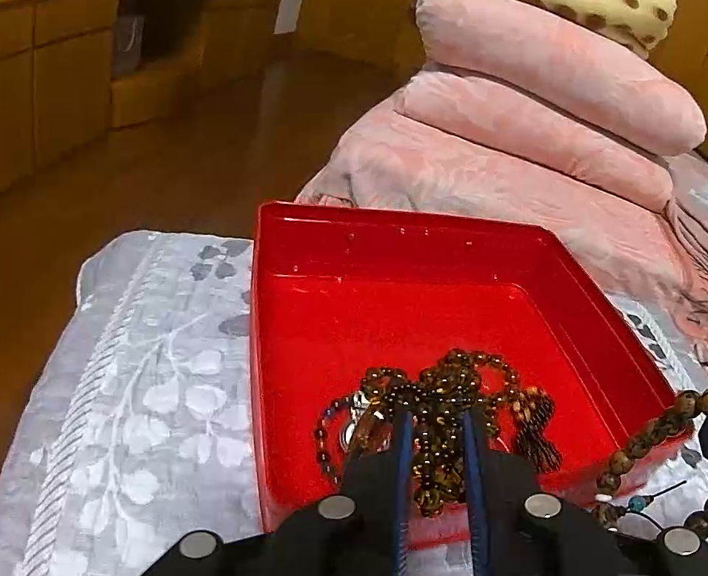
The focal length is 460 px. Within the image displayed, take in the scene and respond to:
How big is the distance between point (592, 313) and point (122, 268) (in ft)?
1.22

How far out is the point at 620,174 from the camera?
80.5cm

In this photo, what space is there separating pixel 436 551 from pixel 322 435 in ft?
0.30

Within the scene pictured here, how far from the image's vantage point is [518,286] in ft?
1.33

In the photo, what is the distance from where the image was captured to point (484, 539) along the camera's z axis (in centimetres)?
6.9

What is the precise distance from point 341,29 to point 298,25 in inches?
16.00

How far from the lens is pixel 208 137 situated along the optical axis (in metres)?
1.70

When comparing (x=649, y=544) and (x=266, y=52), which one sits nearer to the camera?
(x=649, y=544)

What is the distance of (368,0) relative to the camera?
3.17 meters

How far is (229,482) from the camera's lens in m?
0.22

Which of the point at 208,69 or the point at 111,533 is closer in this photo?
the point at 111,533

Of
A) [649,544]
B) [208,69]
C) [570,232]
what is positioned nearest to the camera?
[649,544]

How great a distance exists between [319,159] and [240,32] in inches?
41.68

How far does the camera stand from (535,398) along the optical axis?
28.2 cm

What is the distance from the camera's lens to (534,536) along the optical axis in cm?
6.7

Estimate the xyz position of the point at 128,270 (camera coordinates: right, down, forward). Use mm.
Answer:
(-182, -14, 333)

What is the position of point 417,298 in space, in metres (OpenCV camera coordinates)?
(0.052, 0.009, 0.372)

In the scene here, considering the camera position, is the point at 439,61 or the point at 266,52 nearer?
the point at 439,61

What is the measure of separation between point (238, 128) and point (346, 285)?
5.490 feet

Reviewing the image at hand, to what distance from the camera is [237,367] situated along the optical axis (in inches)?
11.16

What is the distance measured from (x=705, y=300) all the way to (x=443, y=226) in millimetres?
665

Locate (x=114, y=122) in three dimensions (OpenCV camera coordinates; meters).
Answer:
(-0.971, -0.639, 1.537)

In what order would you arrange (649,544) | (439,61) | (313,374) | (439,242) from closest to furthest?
(649,544)
(313,374)
(439,242)
(439,61)
